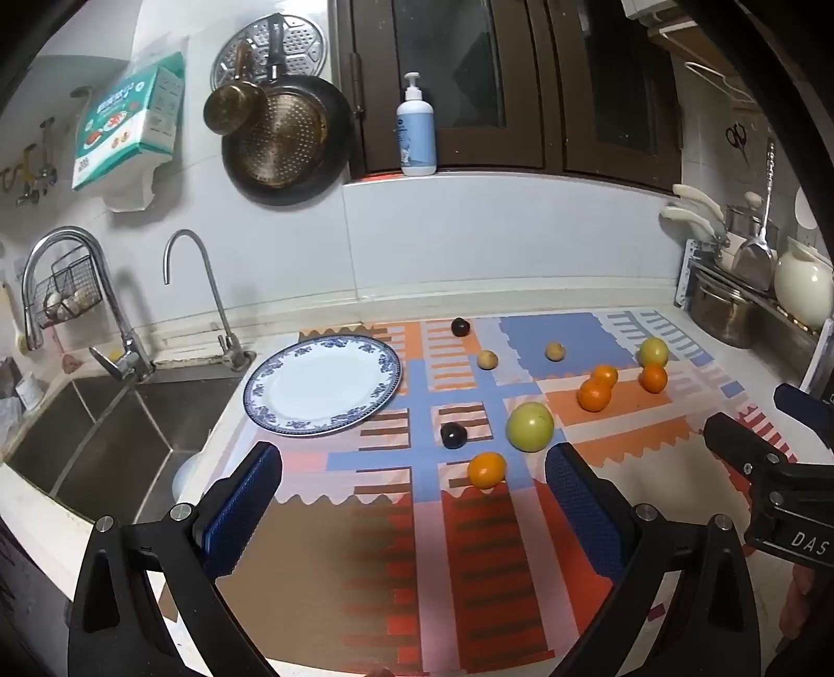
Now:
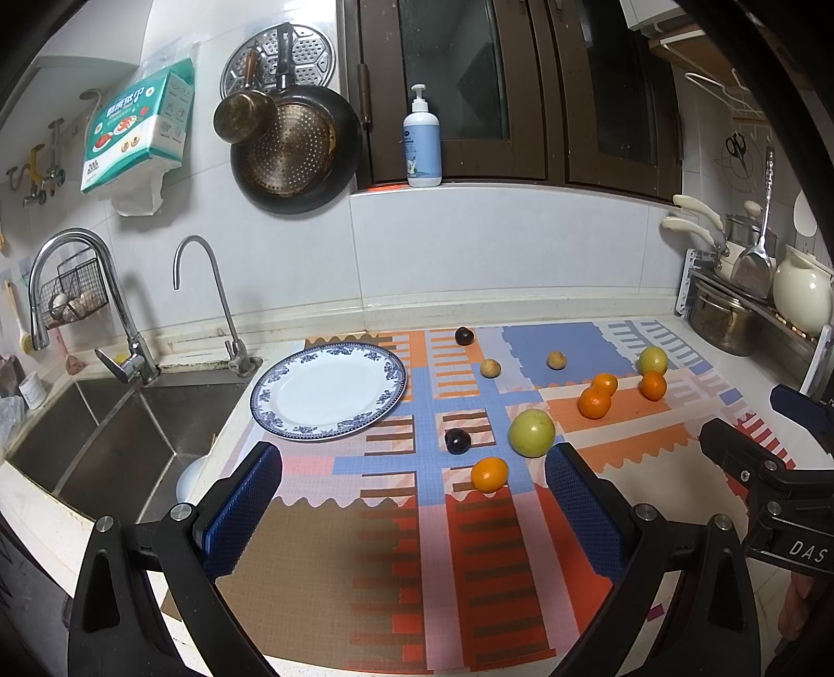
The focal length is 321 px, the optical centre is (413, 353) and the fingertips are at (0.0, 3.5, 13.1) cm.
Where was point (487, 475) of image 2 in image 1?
[484, 470]
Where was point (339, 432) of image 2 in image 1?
[332, 427]
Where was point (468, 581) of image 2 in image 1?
[465, 581]
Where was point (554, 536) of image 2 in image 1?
[553, 534]
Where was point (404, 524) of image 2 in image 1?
[399, 521]
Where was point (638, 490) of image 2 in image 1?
[640, 485]
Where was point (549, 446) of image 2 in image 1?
[548, 441]
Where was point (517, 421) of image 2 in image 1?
[515, 414]
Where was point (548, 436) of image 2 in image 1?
[547, 430]
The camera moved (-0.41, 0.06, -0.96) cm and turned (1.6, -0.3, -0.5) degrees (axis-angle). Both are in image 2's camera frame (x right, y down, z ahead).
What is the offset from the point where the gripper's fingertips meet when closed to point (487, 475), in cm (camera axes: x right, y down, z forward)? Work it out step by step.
In image 1: (484, 470)
Lens distortion: small
Without the rotation = (484, 470) rotated by (-1.6, 0.3, 0.5) degrees = (485, 481)
Shift in y = 481 − 475 = 6 px, too small to triangulate
Estimated depth ≈ 26.1 cm
Right of the camera ≈ 6.5 cm
Down from the camera ≈ 10.6 cm
Offset = (right, down, depth) − fingertips = (6.5, 10.6, 26.1) − (0.0, 3.5, 13.1) = (6.5, 7.1, 13.0) cm
Is that point where the fingertips would close? no
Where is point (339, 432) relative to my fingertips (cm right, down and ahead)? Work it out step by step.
In image 1: (332, 427)
Lens distortion: small
Without the rotation = (332, 427) rotated by (-1.6, 0.3, 0.5) degrees = (333, 436)
Shift in x = 333 − 339 = -6 px, too small to triangulate
Estimated depth ≈ 33.6 cm
Right of the camera ≈ -8.1 cm
Down from the camera ≈ 8.6 cm
Offset = (right, down, depth) − fingertips = (-8.1, 8.6, 33.6) − (0.0, 3.5, 13.1) = (-8.1, 5.1, 20.5) cm
Is that point where the fingertips would close? no
